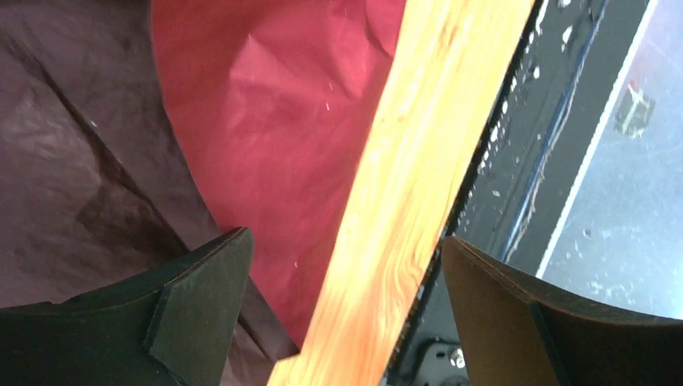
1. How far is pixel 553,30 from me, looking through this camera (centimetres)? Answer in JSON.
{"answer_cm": 28.3}
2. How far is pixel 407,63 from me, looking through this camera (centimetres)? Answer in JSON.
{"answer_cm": 23.6}
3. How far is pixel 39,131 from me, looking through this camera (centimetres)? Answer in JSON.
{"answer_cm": 16.2}
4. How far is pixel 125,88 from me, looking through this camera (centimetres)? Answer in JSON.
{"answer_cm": 17.3}
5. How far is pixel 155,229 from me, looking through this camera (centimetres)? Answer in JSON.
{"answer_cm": 19.2}
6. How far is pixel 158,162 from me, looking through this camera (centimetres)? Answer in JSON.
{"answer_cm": 18.6}
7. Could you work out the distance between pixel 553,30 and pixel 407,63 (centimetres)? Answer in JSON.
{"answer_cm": 14.5}
